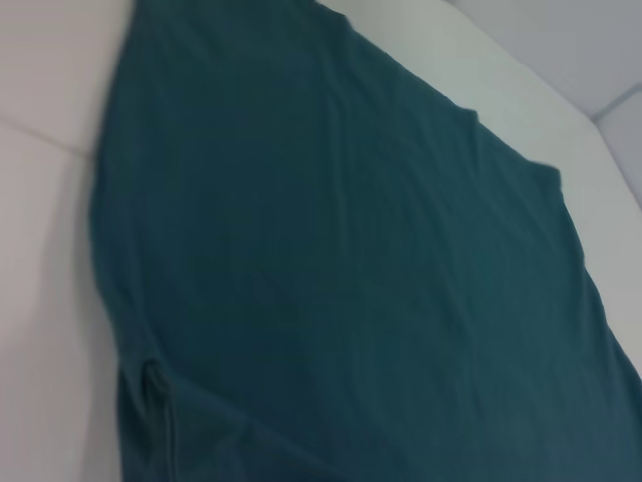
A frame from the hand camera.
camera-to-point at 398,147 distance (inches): 20
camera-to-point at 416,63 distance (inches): 26
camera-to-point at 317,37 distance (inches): 21
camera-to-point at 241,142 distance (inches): 15
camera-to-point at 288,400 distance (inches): 12
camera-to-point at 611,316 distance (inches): 25
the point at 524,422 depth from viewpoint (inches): 16
